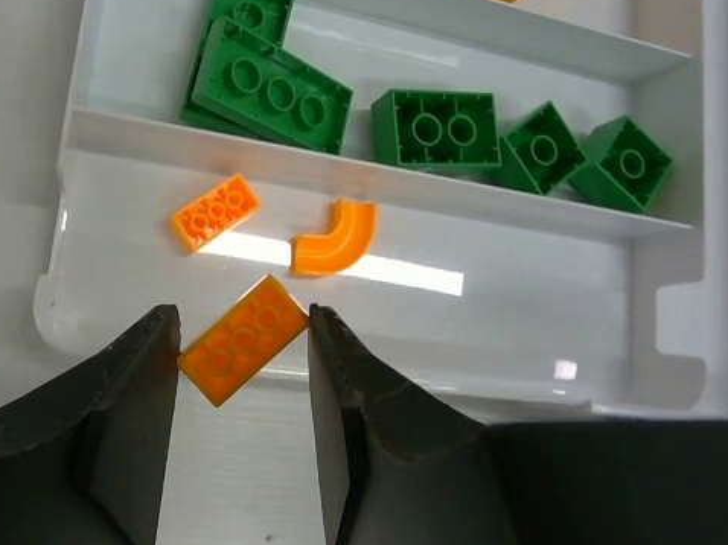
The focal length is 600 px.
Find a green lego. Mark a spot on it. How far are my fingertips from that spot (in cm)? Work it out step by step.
Where the fingertips would meet: pixel (252, 318), depth ~ 14.9 cm
Green lego: pixel (629, 168), depth ~ 26.7 cm
Ahead = object depth - fingertip depth = 26.7 - 14.9 = 11.8 cm
Right of the fingertips ~ 16.6 cm
Down from the fingertips ~ -5.5 cm
Total distance = sqrt(ahead**2 + right**2 + down**2) = sqrt(11.8**2 + 16.6**2 + (-5.5)**2) = 21.1 cm
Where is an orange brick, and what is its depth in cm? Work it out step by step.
Pixel: (230, 203)
Edges: (179, 235), (251, 189)
Size in the image = sqrt((251 - 179)**2 + (235 - 189)**2) = 85 px
Actual size ~ 3.3 cm
Distance = focal length * actual size / size in the image = 600 * 3.3 / 85 = 23.3 cm
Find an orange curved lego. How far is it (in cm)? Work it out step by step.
Pixel: (335, 251)
Edges: (302, 273), (374, 204)
Size in the image = sqrt((374 - 302)**2 + (273 - 204)**2) = 100 px
Actual size ~ 4.1 cm
Distance = focal length * actual size / size in the image = 600 * 4.1 / 100 = 24.6 cm
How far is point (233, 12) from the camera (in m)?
0.232
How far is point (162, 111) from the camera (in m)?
0.232
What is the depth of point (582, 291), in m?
0.274
